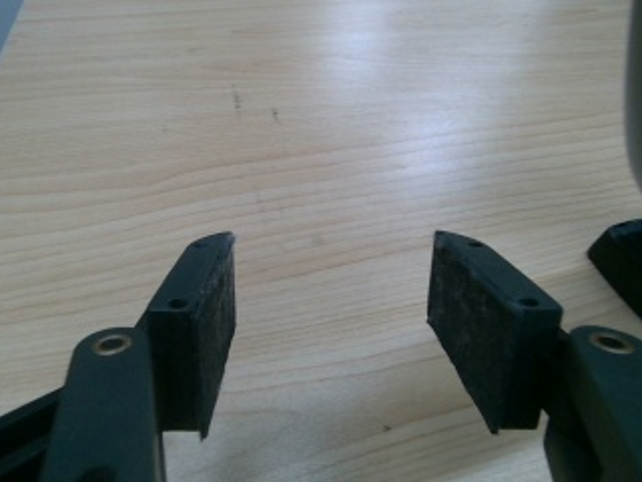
### Work out whether the surface at column 636, row 161 or the surface at column 512, row 244 is the more distant one.
the surface at column 512, row 244

### Work out whether the surface at column 257, row 376 or the surface at column 267, row 195 is the more distant one.
the surface at column 267, row 195

### Work out whether the surface at column 85, row 276 or the surface at column 241, row 458 is the more distant one.
the surface at column 85, row 276

### Quick one: depth of the surface at column 25, row 312 (cm)?
approximately 15.7 cm

### Tell me how far it is between the surface at column 85, row 276 and the surface at column 25, row 312. Use cm.
approximately 2.5 cm

